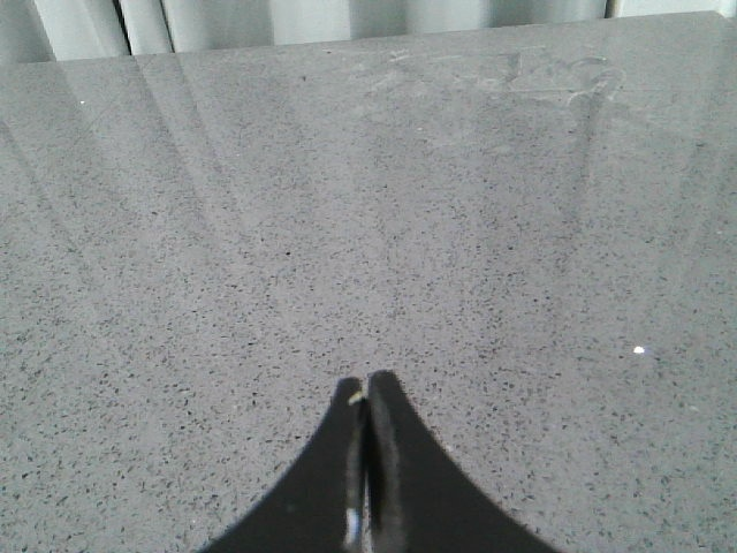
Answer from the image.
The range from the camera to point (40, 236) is 16.9 in.
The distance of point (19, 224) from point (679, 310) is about 18.4 in.
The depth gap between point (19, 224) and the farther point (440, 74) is 5.9 in.
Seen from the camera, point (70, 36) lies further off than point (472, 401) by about 17.3 in.
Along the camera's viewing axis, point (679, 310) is 12.5 in out.
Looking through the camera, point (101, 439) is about 11.3 in away.
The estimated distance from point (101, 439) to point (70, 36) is 24.5 in.
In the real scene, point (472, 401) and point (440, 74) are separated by 16.2 in, point to point.
